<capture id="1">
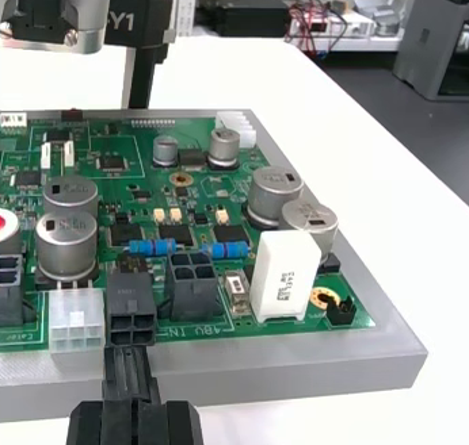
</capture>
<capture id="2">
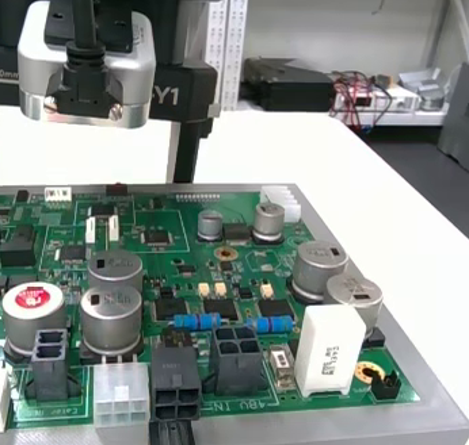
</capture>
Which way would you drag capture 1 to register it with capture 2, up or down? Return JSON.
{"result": "down"}
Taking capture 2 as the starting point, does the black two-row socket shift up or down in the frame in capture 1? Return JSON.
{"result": "up"}
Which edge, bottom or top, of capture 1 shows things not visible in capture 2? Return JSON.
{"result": "bottom"}
